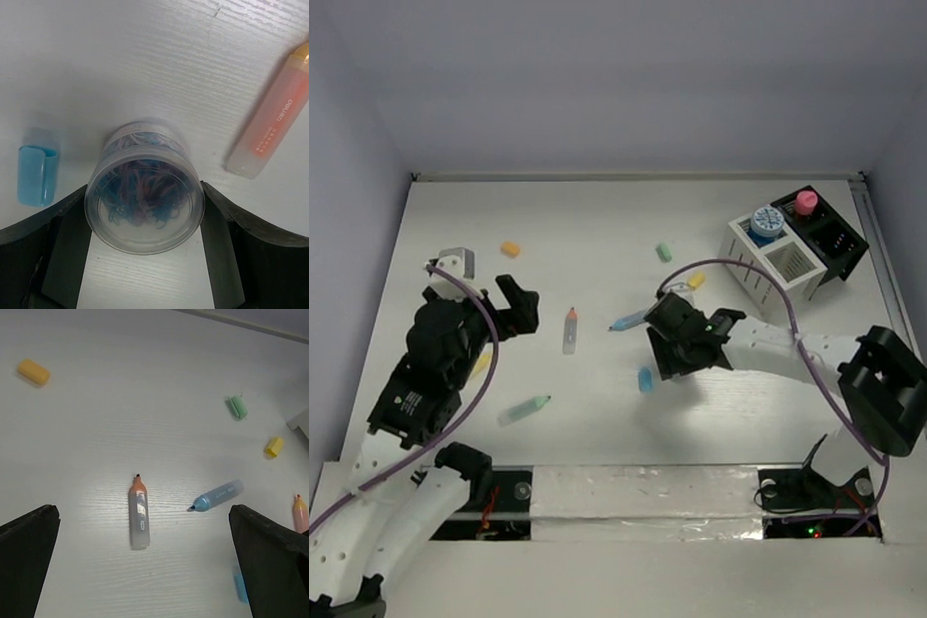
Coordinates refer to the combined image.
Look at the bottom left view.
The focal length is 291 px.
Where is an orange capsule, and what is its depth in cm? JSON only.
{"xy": [35, 370], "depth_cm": 40.8}
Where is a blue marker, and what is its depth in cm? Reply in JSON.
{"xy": [216, 496], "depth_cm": 43.9}
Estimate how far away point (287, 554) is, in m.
0.087
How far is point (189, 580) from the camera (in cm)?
39.0
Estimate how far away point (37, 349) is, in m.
0.438
